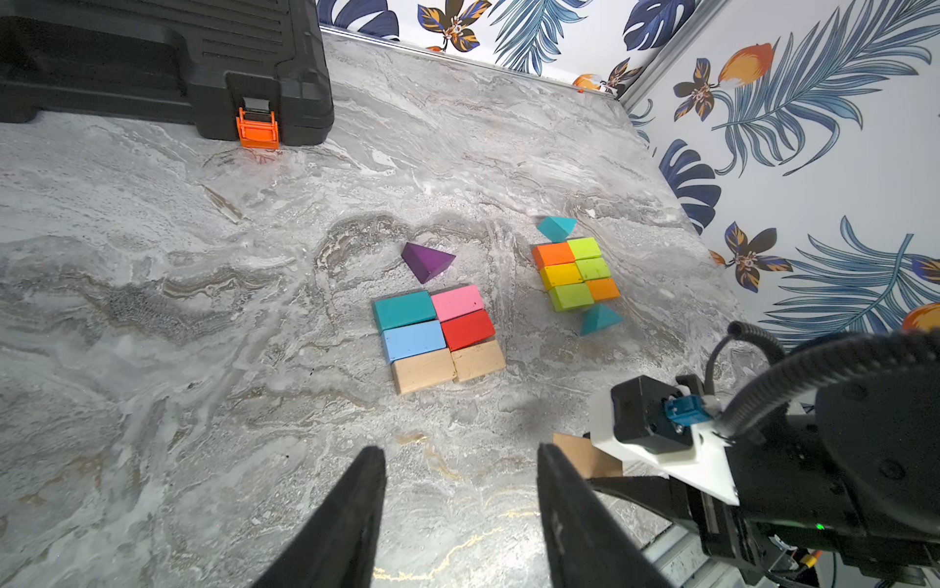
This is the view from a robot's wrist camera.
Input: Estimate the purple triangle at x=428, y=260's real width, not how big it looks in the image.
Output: Around 0.050 m, I'd say.
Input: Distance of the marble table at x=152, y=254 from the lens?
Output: I'd estimate 0.283 m.
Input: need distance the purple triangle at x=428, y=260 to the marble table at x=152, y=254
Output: Roughly 0.246 m.
